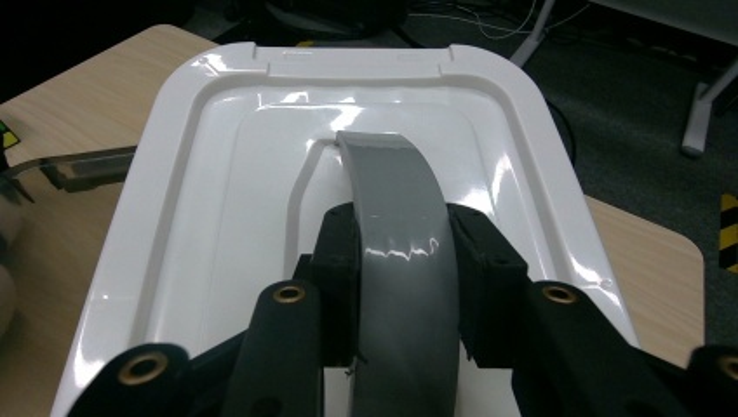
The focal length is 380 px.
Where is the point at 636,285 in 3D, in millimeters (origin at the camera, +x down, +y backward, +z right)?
(77, -369, 263)

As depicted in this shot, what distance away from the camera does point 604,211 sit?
0.42 metres

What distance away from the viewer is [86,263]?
34.8 centimetres

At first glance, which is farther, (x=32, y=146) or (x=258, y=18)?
(x=258, y=18)

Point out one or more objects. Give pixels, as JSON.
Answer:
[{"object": "grey handle", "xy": [395, 226]}]

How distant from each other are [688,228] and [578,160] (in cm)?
39.0

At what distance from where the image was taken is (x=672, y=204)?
126.2 centimetres

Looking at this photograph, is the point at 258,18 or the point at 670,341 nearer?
the point at 670,341

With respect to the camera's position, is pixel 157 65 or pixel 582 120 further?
pixel 582 120

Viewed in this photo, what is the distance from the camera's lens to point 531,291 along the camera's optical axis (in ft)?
0.24

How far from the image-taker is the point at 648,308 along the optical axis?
0.36m

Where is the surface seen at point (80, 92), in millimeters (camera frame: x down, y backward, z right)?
(-150, -488, -374)

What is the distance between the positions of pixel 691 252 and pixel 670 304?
0.08 metres

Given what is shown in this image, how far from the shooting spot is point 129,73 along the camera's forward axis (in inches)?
20.40

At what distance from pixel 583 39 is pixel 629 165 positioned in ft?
2.83

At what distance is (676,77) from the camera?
5.597 feet

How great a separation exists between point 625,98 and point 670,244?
1.50m

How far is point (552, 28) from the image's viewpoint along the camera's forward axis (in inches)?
73.08
